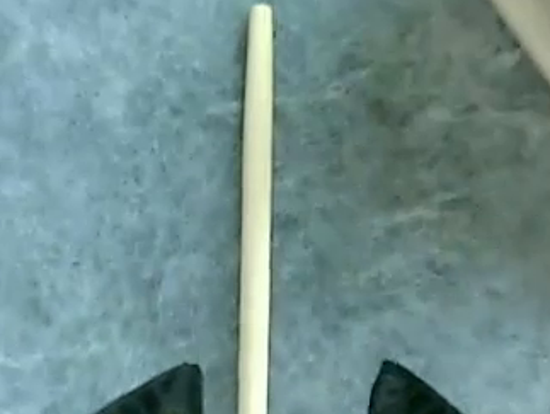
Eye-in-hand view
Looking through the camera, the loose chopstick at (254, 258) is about 0.15 m away.
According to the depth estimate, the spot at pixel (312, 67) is 0.16 m from the camera.
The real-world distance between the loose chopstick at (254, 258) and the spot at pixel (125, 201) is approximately 0.03 m.
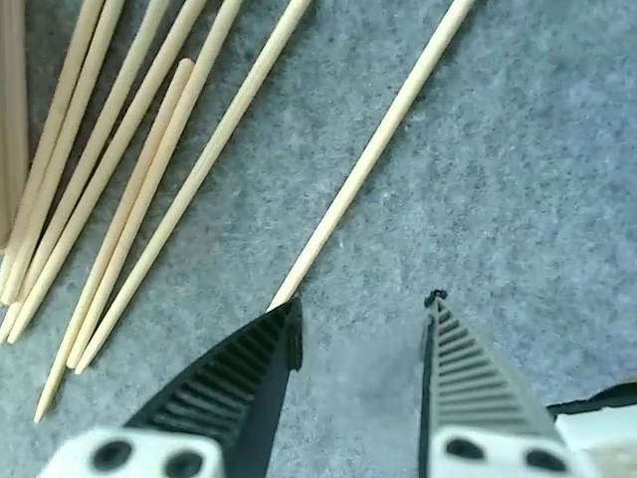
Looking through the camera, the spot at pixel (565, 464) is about 0.07 m away.
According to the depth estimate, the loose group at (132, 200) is 0.18 m from the camera.
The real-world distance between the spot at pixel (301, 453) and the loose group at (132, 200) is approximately 0.14 m.
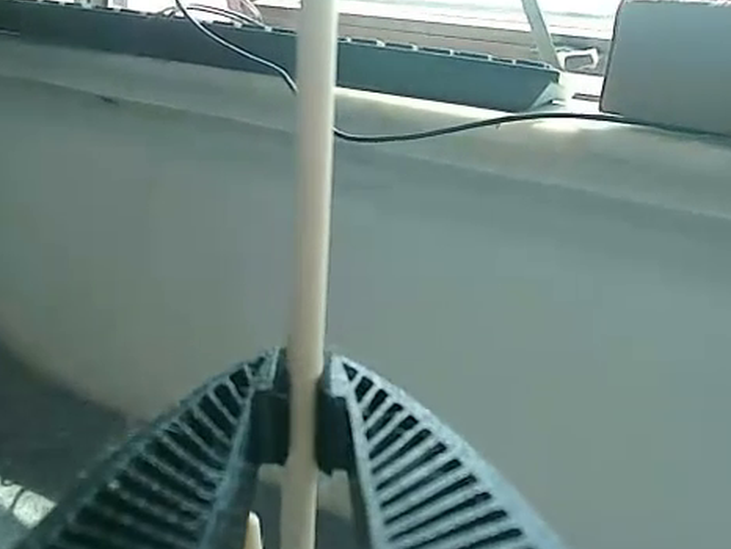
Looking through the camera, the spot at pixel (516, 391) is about 0.41 m away.
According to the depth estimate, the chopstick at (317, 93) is 0.12 m from the camera.
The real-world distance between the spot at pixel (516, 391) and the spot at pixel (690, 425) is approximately 0.09 m.
